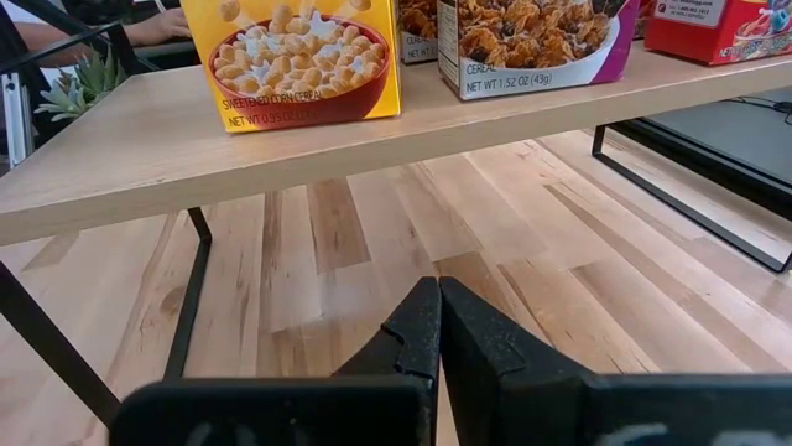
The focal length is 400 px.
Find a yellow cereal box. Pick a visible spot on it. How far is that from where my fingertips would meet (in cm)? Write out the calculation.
Where the fingertips would meet: pixel (442, 293), depth ~ 10.9 cm
Yellow cereal box: pixel (298, 55), depth ~ 14.7 cm
Ahead = object depth - fingertip depth = 14.7 - 10.9 = 3.8 cm
Right of the fingertips ~ -4.9 cm
Down from the fingertips ~ -8.0 cm
Straight-line distance = sqrt(ahead**2 + right**2 + down**2) = sqrt(3.8**2 + (-4.9)**2 + (-8.0)**2) = 10.1 cm
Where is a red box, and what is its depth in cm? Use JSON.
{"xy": [713, 31], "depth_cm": 17.1}
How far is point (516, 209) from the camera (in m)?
0.362
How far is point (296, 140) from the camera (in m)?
0.153
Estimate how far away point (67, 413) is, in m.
0.230
